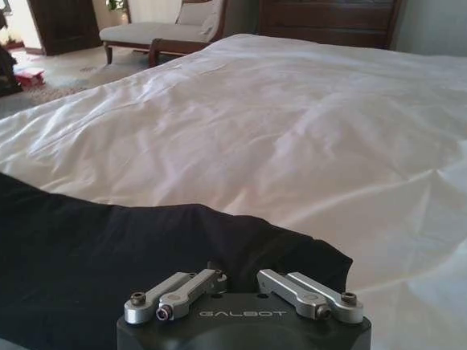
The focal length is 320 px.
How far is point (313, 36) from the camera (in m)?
2.666
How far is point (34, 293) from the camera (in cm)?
30.1
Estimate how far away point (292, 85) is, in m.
0.854
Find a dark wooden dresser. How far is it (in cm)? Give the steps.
Location: (350, 22)
Endpoints: (259, 24), (395, 24)
Apparent span = 395 − 259 = 136 px
Real span ≈ 111.6 cm
Depth = focal length × real span / apparent span = 320 × 111.6 / 136 = 262.6 cm
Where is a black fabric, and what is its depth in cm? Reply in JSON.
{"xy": [56, 262], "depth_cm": 33.7}
